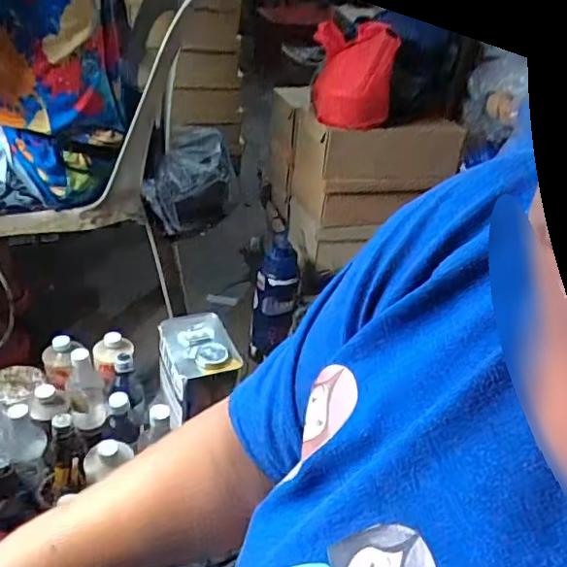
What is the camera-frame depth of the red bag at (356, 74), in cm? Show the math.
Edge pixels: (360, 22), (360, 130)
Physical size across the view ≈ 20.7 cm
Size in the image = 130 - 22 = 108 px
Focal length ≈ 580 px
Depth = focal length * physical size / size in the image = 580 * 20.7 / 108 = 111.2 cm
